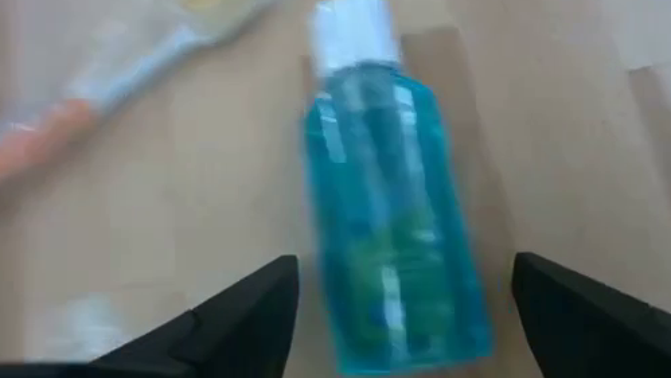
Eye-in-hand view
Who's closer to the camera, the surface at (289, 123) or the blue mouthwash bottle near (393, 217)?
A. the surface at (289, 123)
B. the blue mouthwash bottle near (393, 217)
B
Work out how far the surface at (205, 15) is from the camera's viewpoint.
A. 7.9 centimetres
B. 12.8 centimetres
B
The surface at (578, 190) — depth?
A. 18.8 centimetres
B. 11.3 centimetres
B
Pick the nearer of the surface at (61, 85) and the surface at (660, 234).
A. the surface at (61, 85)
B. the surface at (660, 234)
B
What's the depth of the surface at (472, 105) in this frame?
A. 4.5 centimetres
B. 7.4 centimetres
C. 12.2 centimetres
C
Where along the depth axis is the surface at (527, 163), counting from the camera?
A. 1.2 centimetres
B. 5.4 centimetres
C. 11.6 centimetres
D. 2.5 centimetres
C
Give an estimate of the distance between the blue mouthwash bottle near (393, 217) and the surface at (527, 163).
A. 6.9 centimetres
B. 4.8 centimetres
B
